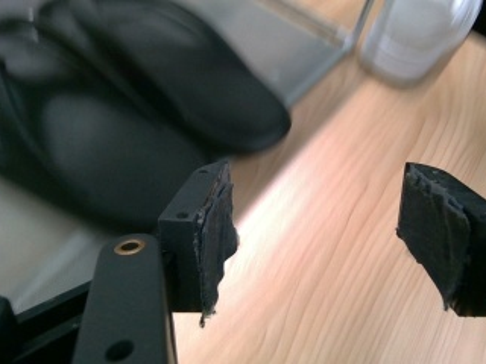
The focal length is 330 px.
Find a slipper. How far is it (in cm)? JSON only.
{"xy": [81, 143], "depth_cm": 23.3}
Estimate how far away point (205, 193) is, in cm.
8.3
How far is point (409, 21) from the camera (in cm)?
33.1
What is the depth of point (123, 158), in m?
0.234
